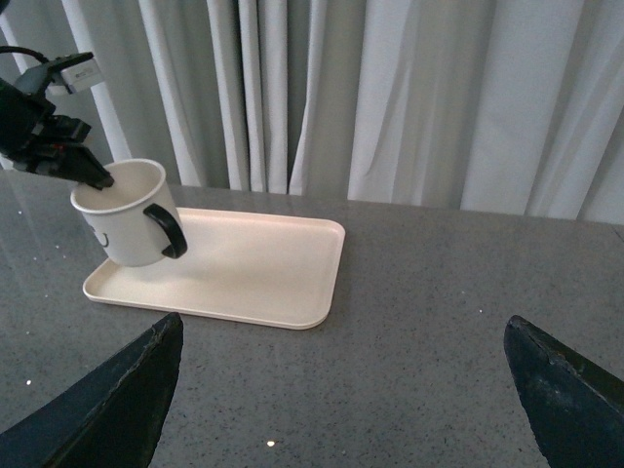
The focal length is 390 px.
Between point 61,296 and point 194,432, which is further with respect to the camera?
point 61,296

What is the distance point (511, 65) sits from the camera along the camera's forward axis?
1.656 ft

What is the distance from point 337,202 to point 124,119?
412 millimetres

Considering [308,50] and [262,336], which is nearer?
[262,336]

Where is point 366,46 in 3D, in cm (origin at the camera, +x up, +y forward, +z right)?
(26.4, 53.1, 7.4)

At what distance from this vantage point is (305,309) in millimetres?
451

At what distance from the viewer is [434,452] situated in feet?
1.009

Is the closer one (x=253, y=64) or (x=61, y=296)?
(x=61, y=296)

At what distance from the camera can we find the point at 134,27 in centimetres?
62.2

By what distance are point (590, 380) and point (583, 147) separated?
0.586 metres

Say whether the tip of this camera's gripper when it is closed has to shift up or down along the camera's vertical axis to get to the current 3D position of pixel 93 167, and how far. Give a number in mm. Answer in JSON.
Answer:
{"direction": "up", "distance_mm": 98}

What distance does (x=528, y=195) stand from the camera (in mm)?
600

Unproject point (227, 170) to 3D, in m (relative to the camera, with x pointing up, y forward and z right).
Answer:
(0.129, 0.733, -0.160)

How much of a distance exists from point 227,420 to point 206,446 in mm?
26

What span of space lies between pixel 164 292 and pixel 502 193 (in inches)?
20.46

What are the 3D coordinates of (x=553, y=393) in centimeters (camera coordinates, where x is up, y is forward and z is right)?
(-3.3, 8.1, 5.1)

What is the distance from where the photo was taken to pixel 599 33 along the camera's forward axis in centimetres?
46.7

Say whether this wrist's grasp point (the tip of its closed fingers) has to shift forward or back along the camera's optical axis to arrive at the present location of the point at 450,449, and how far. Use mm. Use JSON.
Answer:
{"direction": "forward", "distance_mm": 209}

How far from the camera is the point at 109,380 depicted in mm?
72

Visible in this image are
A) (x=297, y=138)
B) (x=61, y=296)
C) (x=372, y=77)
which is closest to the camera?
(x=61, y=296)

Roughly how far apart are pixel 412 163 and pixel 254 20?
318mm

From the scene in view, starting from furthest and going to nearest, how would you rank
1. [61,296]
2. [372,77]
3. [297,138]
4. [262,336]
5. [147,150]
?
[147,150]
[297,138]
[372,77]
[61,296]
[262,336]

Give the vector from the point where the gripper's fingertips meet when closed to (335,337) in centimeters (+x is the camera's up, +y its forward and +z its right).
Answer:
(-8.3, 31.3, 1.7)

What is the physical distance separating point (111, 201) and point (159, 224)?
0.280 feet

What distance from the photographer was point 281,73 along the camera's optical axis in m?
0.585

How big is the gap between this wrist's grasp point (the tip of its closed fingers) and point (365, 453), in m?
0.258

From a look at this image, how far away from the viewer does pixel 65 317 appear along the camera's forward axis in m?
0.443
